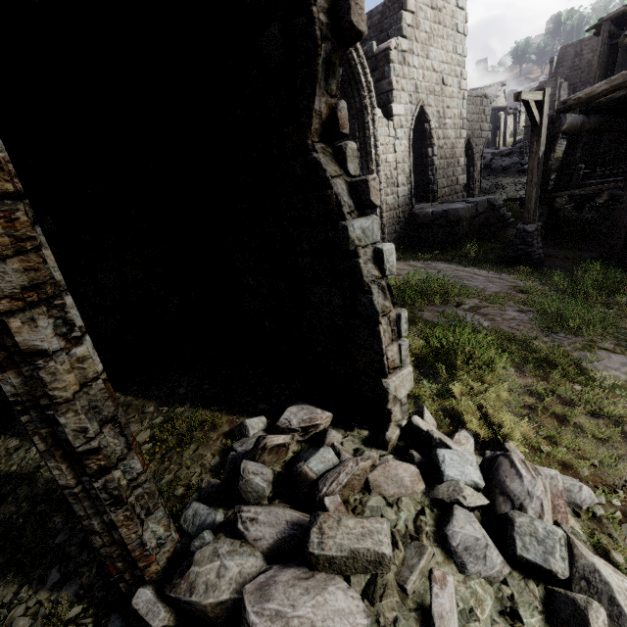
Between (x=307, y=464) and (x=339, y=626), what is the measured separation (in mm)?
1291

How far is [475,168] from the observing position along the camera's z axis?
19109 mm

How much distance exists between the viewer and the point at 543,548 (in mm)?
2553

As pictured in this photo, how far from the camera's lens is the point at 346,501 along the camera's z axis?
312 cm

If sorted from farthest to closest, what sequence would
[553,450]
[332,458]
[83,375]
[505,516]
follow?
[553,450] > [332,458] > [505,516] > [83,375]

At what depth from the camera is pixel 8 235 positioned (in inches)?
73.3

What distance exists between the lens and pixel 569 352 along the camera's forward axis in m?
5.36

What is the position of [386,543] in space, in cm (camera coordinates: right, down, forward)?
(58, 181, 247)

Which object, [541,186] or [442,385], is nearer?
[442,385]

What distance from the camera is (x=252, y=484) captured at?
335cm

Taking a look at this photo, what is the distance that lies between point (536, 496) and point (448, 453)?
2.60 ft

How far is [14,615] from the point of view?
9.97ft

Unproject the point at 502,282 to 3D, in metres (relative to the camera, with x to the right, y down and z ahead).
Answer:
(5.13, -0.84, 8.53)

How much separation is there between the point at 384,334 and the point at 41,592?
4514 mm

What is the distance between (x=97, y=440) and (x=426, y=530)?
2804 millimetres

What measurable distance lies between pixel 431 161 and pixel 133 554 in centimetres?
1598

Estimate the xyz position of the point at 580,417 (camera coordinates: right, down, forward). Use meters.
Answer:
(3.63, 1.42, 4.26)

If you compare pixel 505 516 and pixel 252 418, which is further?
pixel 252 418

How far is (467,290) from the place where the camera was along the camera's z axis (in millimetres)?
8086

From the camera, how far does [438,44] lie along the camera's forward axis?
12.9m

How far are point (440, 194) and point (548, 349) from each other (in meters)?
11.3

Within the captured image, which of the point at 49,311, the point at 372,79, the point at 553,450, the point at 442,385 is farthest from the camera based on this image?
the point at 372,79

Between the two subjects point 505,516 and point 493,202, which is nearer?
point 505,516
